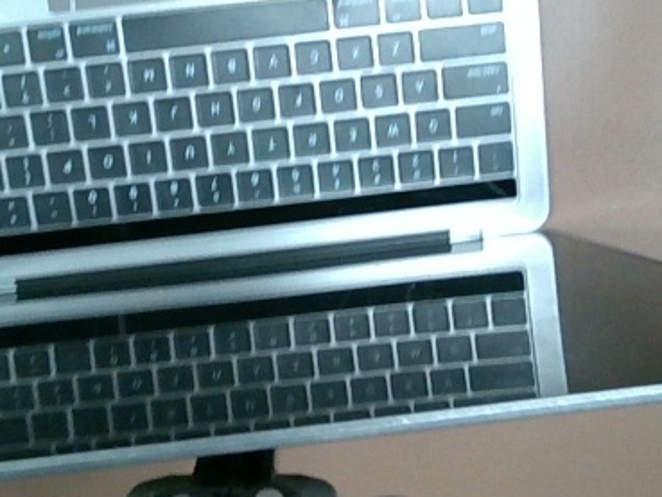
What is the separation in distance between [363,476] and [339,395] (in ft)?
0.53

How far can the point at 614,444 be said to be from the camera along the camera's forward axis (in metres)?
0.38

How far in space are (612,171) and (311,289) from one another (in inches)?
6.28

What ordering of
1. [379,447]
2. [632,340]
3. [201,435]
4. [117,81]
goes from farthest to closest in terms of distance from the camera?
[379,447]
[117,81]
[632,340]
[201,435]

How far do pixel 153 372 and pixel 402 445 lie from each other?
164 mm

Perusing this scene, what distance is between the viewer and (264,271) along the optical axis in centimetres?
32.5

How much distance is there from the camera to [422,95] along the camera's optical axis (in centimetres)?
31.9

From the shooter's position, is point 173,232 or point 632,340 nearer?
point 632,340

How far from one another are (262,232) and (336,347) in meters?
0.09

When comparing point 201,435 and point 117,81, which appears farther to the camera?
point 117,81

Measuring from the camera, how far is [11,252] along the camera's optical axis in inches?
12.42

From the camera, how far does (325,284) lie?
1.008ft

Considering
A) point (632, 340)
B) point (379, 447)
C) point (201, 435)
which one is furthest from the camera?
point (379, 447)

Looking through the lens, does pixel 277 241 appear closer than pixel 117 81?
No

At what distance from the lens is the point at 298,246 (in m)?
0.33

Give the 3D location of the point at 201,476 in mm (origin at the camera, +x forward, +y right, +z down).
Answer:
(132, -24, 42)

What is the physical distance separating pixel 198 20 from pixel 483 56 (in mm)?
132

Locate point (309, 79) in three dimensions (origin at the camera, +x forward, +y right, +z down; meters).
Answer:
(0.311, -0.010, -0.077)

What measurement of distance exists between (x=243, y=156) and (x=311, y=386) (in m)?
0.13

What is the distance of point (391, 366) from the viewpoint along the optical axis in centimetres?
23.2

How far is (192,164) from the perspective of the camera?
0.31 m

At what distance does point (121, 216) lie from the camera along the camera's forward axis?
316mm

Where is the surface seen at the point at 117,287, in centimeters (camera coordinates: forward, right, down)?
(32.4, -10.1, 1.8)
